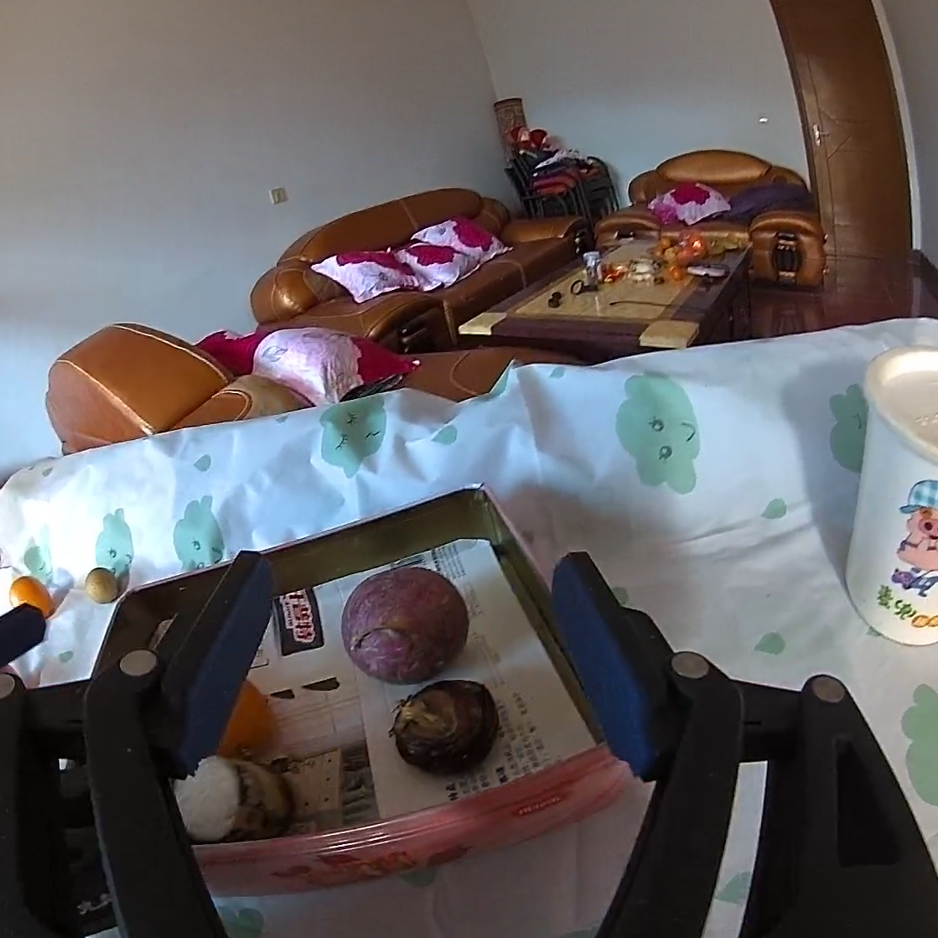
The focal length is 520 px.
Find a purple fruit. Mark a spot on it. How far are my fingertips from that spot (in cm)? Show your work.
Where the fingertips would meet: pixel (414, 567), depth ≈ 12.9 cm
Purple fruit: pixel (406, 622), depth ≈ 17.7 cm
Ahead = object depth - fingertip depth = 17.7 - 12.9 = 4.8 cm
Right of the fingertips ≈ -0.2 cm
Down from the fingertips ≈ 3.5 cm
Straight-line distance = sqrt(ahead^2 + right^2 + down^2) = sqrt(4.8^2 + (-0.2)^2 + 3.5^2) = 5.9 cm
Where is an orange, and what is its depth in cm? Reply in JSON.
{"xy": [247, 735], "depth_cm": 17.5}
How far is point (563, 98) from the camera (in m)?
3.58
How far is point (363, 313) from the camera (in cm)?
212.5
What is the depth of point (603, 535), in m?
0.24
